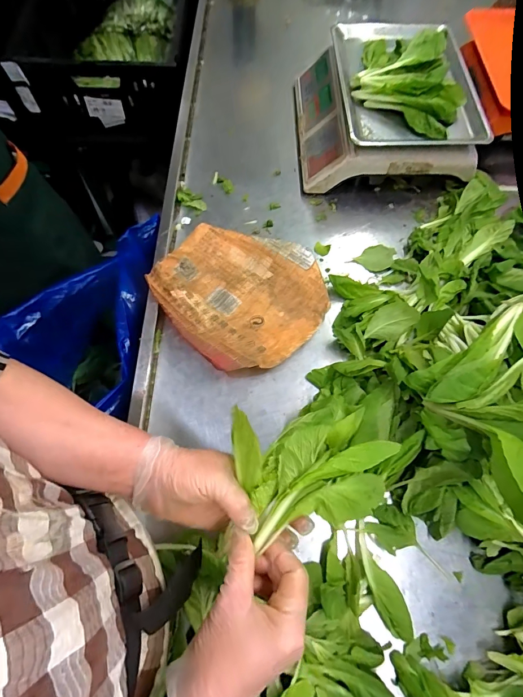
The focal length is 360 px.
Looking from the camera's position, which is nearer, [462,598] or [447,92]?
[462,598]

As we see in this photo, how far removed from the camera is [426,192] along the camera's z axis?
0.683 meters

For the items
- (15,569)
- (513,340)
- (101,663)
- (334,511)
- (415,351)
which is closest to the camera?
(15,569)

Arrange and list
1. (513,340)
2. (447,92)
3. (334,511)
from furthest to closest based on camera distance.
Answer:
(447,92) → (513,340) → (334,511)

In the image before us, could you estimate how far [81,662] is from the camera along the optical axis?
0.693 ft

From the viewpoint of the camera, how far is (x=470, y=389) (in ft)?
1.329

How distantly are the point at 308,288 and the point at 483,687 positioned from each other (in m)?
0.541

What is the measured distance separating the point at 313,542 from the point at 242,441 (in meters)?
0.236

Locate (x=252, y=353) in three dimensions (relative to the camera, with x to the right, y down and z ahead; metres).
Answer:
(-0.013, 0.007, 0.548)

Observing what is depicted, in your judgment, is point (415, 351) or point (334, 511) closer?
point (334, 511)

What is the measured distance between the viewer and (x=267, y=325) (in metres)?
0.584

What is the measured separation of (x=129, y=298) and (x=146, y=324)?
0.115 m

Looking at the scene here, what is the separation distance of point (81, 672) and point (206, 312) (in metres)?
0.447

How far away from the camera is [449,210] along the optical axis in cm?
64.4

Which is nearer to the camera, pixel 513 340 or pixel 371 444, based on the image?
pixel 371 444

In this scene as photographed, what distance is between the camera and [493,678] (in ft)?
1.334

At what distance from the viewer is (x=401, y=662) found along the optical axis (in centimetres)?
41.7

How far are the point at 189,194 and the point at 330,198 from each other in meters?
0.269

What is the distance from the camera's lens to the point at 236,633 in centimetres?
27.4

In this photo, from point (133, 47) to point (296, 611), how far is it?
144.7cm

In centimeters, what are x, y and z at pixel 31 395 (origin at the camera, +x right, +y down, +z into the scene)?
(-19.9, 4.1, 30.9)

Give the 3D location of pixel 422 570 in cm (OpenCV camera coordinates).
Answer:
(20.8, 28.7, 46.0)

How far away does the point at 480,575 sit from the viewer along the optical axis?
1.487 ft
